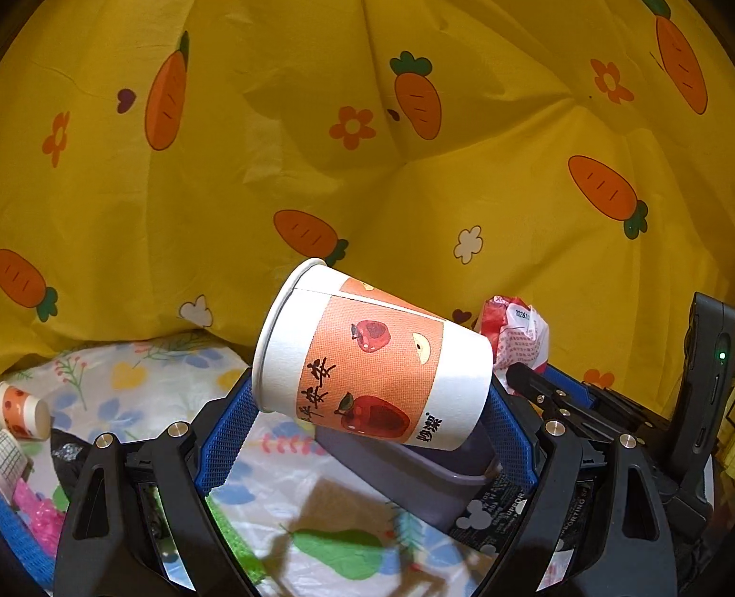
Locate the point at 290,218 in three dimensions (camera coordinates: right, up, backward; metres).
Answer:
(-0.138, 0.145, -0.499)

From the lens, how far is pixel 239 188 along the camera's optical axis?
43.1 cm

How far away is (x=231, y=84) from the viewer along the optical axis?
347 millimetres

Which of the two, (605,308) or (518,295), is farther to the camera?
(518,295)

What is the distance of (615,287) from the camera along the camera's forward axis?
1.104 ft

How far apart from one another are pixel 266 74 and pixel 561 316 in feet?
2.106

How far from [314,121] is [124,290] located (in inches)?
16.08

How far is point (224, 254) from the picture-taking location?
1.401 feet

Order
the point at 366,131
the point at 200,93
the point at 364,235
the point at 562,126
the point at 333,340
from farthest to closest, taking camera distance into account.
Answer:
1. the point at 364,235
2. the point at 366,131
3. the point at 562,126
4. the point at 200,93
5. the point at 333,340

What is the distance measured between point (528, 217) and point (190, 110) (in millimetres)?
548

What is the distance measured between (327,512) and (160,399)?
0.256m

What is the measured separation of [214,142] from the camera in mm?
362

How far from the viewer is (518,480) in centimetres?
6.6

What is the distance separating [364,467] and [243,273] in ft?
1.197

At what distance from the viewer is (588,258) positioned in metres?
0.363

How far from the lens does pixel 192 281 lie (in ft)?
1.195

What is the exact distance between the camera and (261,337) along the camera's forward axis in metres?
0.092

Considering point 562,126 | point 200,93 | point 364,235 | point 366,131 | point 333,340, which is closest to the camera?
point 333,340

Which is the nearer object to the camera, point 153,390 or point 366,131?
point 153,390

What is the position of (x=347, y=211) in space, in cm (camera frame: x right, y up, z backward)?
(-4.0, 17.0, -55.0)

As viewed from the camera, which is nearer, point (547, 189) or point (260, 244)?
point (547, 189)

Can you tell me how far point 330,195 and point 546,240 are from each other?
391 mm

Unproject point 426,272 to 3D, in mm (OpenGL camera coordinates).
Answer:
(116, 51, -559)
